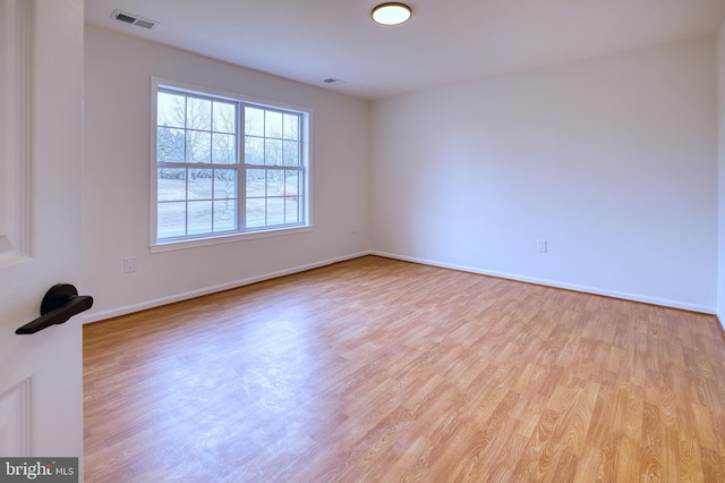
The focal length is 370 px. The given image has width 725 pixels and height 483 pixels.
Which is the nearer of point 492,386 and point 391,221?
point 492,386

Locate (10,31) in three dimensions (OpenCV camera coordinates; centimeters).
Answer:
(-56, -34, 59)

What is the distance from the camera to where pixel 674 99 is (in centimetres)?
346

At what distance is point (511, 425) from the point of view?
1.84 metres

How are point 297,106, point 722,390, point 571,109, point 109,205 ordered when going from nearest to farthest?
point 722,390, point 109,205, point 571,109, point 297,106

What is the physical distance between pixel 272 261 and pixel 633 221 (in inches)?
159

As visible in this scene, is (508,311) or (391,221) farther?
(391,221)

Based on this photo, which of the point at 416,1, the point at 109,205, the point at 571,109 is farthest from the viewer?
the point at 571,109

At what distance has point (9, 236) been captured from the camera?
59cm

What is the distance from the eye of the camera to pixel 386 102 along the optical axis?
5.71 metres

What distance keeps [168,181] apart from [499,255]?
3.94m

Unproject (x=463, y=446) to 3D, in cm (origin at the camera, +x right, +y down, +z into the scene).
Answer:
(47, 95, 169)

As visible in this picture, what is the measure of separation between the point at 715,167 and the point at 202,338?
469cm

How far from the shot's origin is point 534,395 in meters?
2.11

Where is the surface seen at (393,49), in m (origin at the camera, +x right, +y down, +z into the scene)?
(0.31, -1.90, 3.63)

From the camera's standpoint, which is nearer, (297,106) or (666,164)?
(666,164)

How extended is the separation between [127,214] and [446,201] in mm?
3814

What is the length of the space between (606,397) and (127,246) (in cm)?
388

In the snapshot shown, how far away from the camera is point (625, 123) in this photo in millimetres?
3719

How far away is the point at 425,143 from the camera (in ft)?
17.5

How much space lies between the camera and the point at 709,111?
3.32m

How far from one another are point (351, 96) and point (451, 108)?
1535 mm

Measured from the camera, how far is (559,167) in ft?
13.7
